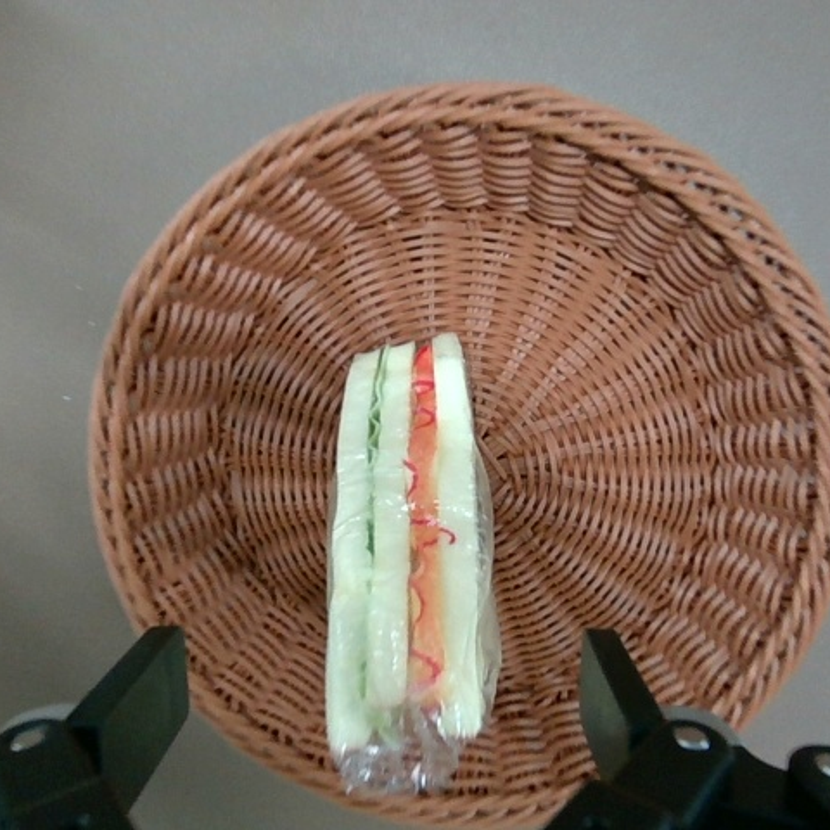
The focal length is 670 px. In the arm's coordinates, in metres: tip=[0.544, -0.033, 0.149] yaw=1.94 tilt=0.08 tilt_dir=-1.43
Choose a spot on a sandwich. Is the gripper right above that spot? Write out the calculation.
Sandwich: at (408, 552)
Where the gripper would land: (412, 562)
Gap right in the picture ≈ -0.002 m
Gap up in the picture ≈ 0.002 m
Picture right, in the arm's axes = (cos(yaw), sin(yaw)) = (cos(1.94), sin(1.94)) = (-0.361, 0.933)
Picture up, in the arm's axes = (-sin(yaw), cos(yaw)) = (-0.933, -0.361)
Move = gap right × picture right + gap up × picture up = -0.002 × (-0.361, 0.933) + 0.002 × (-0.933, -0.361) = (-0.001, -0.003) m
New position = tip + move = (0.544, -0.033) + (-0.001, -0.003) = (0.543, -0.036) m
Distance to move = √((-0.001)² + (-0.003)²) = 0.003 m
Lined up (within 0.02 m)? 0.003 < 0.02, so yes
